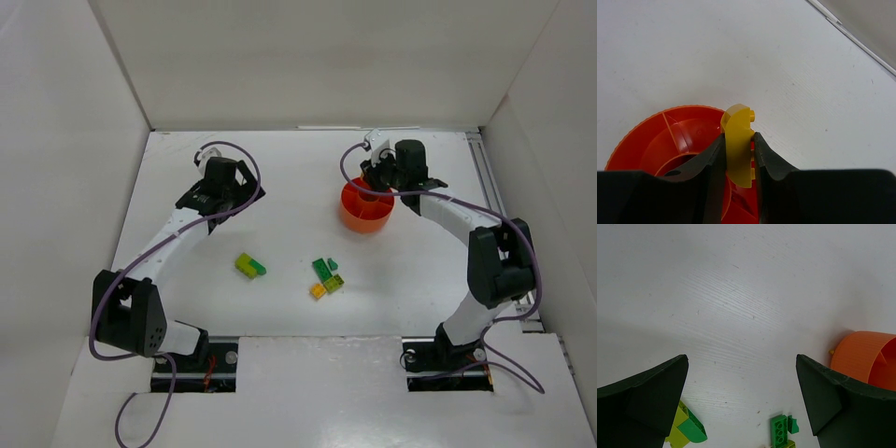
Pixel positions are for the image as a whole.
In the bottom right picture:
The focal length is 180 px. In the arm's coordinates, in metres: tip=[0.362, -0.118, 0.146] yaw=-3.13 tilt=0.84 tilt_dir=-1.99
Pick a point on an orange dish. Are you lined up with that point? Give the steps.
Orange dish: at (861, 357)
Going straight down, the gripper lands at: (705, 337)
Error right in the image ≈ 0.259 m
Error up in the image ≈ -0.043 m
Image right, in the arm's axes = (cos(yaw), sin(yaw)) = (cos(-3.13), sin(-3.13)) = (-1.000, -0.012)
Image up, in the arm's axes = (-sin(yaw), cos(yaw)) = (0.012, -1.000)
Move = error right * image right + error up * image up = 0.259 * (-1.000, -0.012) + (-0.043) * (0.012, -1.000) = (-0.260, 0.040) m
Goal = tip + move = (0.362, -0.118) + (-0.260, 0.040) = (0.102, -0.078) m
Length of the move = sqrt((-0.260)^2 + 0.040^2) = 0.263 m
Lined up (within 0.02 m)? 0.263 >= 0.02, so no
